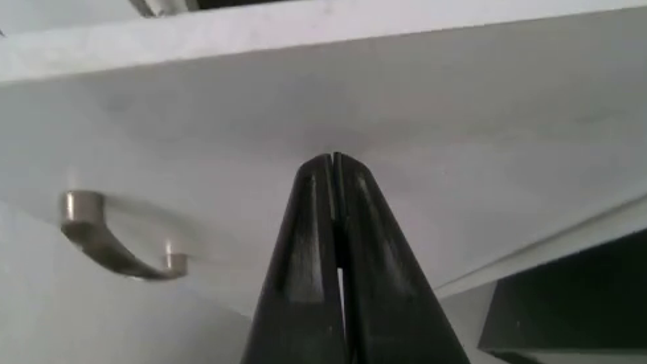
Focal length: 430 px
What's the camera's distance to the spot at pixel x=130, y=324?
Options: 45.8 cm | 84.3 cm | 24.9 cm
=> 84.3 cm
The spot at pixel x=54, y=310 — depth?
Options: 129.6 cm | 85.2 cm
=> 85.2 cm
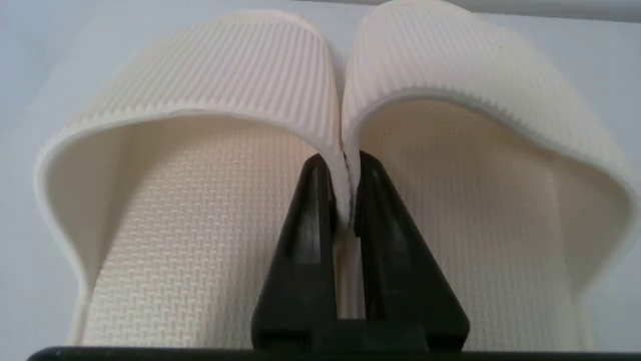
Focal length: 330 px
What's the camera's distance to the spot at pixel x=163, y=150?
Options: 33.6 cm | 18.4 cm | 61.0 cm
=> 18.4 cm
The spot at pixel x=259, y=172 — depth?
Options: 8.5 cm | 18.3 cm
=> 18.3 cm
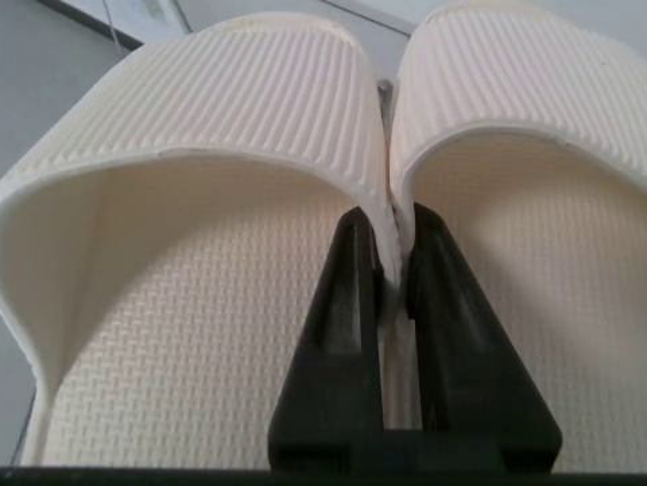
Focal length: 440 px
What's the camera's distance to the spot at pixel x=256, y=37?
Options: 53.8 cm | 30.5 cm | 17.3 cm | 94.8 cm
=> 17.3 cm
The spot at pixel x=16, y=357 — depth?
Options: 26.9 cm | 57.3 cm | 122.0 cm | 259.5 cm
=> 122.0 cm
